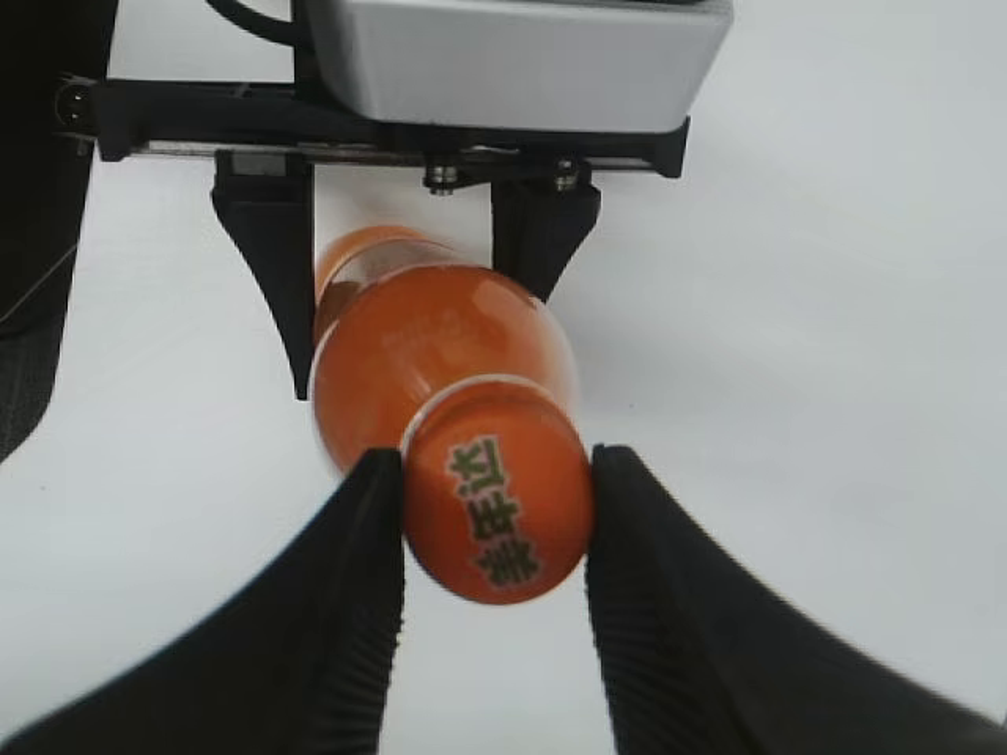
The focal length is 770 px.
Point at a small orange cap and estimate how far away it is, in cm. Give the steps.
Location: (497, 471)
Endpoints: (498, 379), (498, 603)
Size in pixels = 603 − 379 = 224 px
True size ≈ 3.3 cm
Depth = focal length × true size / size in pixels = 770 × 3.3 / 224 = 11.3 cm
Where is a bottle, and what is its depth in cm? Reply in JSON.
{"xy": [442, 365], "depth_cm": 13.2}
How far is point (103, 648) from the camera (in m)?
0.341
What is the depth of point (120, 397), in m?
0.327
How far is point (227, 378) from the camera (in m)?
0.335
